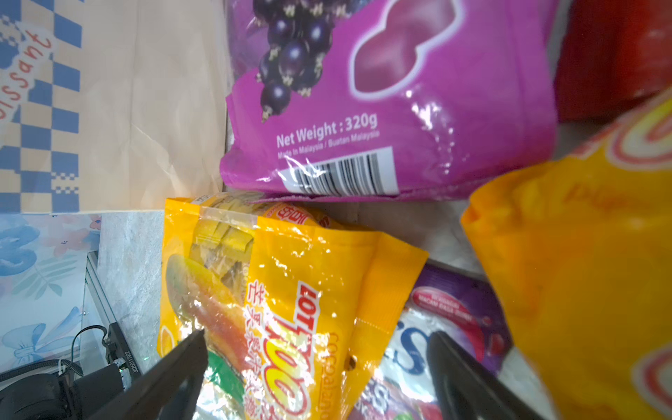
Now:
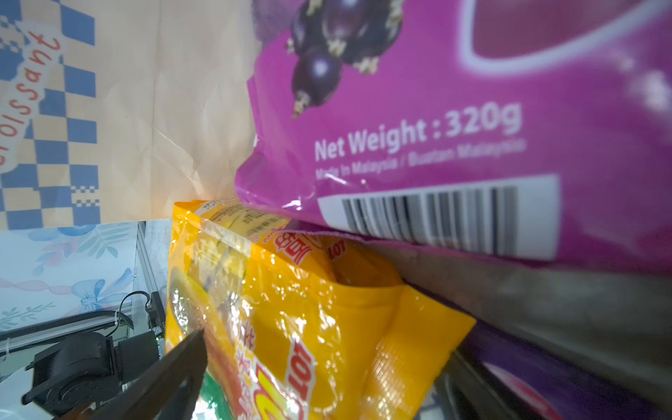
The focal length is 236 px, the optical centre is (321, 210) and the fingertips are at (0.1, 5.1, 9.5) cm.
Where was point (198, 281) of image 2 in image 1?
[200, 261]
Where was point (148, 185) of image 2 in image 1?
[127, 176]
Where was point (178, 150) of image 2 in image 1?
[154, 144]
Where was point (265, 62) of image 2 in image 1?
[240, 86]
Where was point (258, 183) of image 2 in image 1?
[237, 167]
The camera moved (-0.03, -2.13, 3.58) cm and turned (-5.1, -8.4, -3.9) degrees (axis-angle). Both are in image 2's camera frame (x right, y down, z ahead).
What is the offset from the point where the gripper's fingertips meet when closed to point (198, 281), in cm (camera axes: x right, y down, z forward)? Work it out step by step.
In image 1: (200, 261)
Lens distortion: small
Without the rotation = (200, 261) rotated by (5.1, 8.4, 3.9) degrees = (240, 230)
Disparity in y = 230 - 281 = -51 px
Pixels from centre = 230 - 210 = 20 px
Depth = (focal length × move down - pixels from centre × move ahead) / disparity = (236 × (-2.13) - 20 × 3.58) / (-51) = (-502.68 - 71.6) / (-51) = -574.28 / (-51) = 11.3 cm
Right of the camera ≈ -5.9 cm
Down from the camera ≈ 3.2 cm
From the fingertips = (right, down, depth) - fingertips = (-5.9, 3.2, 11.3) - (0.1, 5.1, 9.5) = (-6.0, -1.9, 1.8) cm
Between the fingers? no
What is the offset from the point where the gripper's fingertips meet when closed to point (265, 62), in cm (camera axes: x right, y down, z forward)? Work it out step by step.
In image 1: (240, 86)
Lens distortion: small
Without the rotation = (240, 86) rotated by (5.1, 8.4, 3.9) degrees = (283, 59)
Disparity in x = 283 - 265 = 18 px
Pixels from centre = 283 - 321 = -38 px
Depth = (focal length × move right - pixels from centre × move ahead) / disparity = (236 × (-0.03) - (-38) × 3.58) / 18 = (-7.08 - (-136.04)) / 18 = 128.96 / 18 = 7.2 cm
Right of the camera ≈ -1.7 cm
Down from the camera ≈ -4.2 cm
From the fingertips = (right, down, depth) - fingertips = (-1.7, -4.2, 7.2) - (0.1, 5.1, 9.5) = (-1.8, -9.3, -2.3) cm
Between the fingers? no
